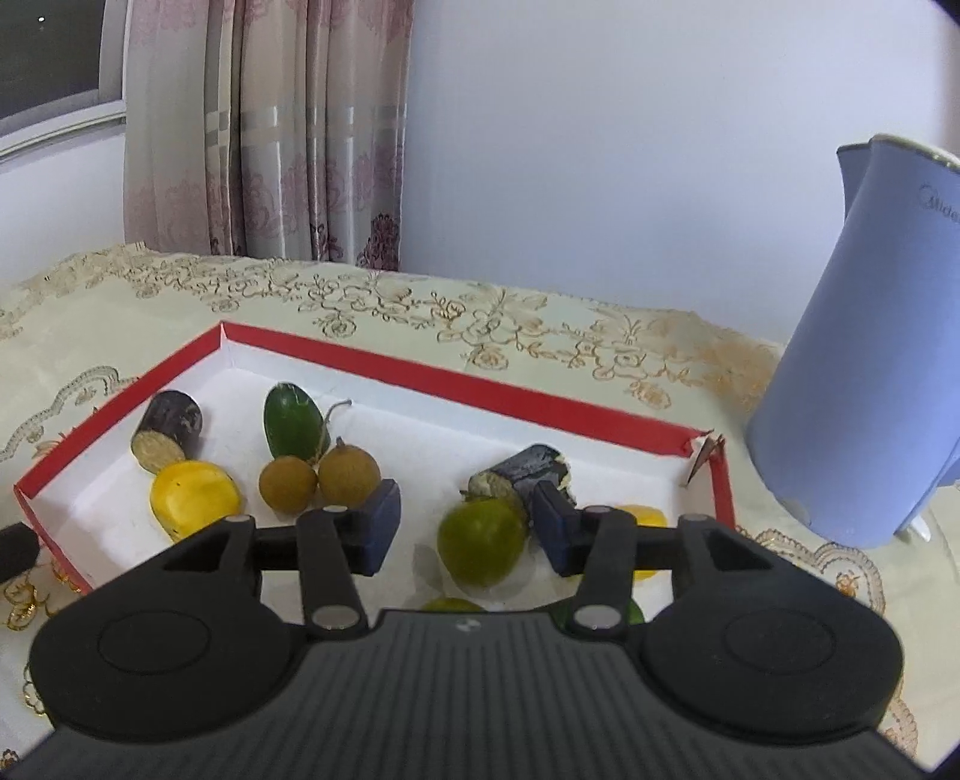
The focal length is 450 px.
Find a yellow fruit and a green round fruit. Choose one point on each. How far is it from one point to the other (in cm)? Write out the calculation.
Yellow fruit: at (191, 494), depth: about 16.1 cm
Green round fruit: at (481, 537), depth: about 15.8 cm
Gap in the image plane: about 12.4 cm
Depth gap = 16.1 - 15.8 = 0.3 cm
Total distance = sqrt(gap in the image plane^2 + depth gap^2) = sqrt(12.4^2 + 0.3^2) = 12.4 cm
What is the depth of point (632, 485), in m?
0.22
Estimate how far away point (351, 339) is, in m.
0.32
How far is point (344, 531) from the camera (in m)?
0.09
